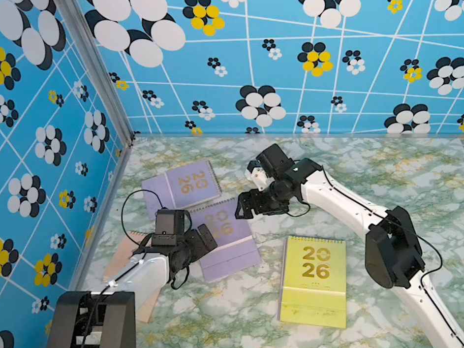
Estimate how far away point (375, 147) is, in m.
1.20
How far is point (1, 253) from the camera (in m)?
0.72
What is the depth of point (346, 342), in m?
0.82
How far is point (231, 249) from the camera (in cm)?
96.1
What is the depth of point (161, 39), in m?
0.99
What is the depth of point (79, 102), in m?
1.00
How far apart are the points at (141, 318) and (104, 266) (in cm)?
17.9
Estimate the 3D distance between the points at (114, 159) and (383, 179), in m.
0.87
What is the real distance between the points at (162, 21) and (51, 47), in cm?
27.0
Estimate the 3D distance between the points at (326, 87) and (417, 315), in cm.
69.9
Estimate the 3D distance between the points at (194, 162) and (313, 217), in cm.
42.2
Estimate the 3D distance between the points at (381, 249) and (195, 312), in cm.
49.7
